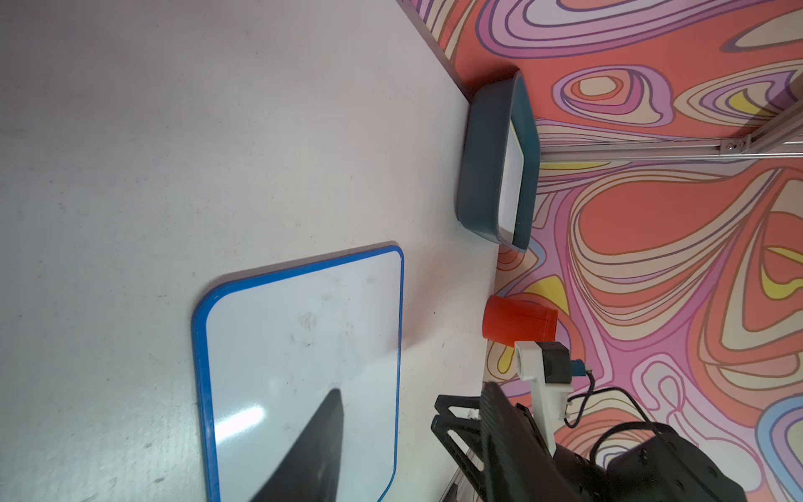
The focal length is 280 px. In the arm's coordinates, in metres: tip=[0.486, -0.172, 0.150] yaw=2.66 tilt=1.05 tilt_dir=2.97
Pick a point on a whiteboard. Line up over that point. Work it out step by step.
Whiteboard: pixel (297, 333)
Going straight down, the gripper lands at: (208, 315)
Error right in the image ~ 0.057 m
Error up in the image ~ -0.037 m
Image right, in the arm's axes = (cos(yaw), sin(yaw)) = (cos(2.66), sin(2.66)) = (-0.886, 0.463)
Image up, in the arm's axes = (-sin(yaw), cos(yaw)) = (-0.463, -0.886)
Move = error right * image right + error up * image up = 0.057 * (-0.886, 0.463) + (-0.037) * (-0.463, -0.886) = (-0.033, 0.059) m
New position = tip + move = (0.486, -0.172) + (-0.033, 0.059) = (0.453, -0.113) m
Distance to move = sqrt((-0.033)**2 + 0.059**2) = 0.068 m
Already lined up (within 0.02 m)? 0.068 >= 0.02, so no
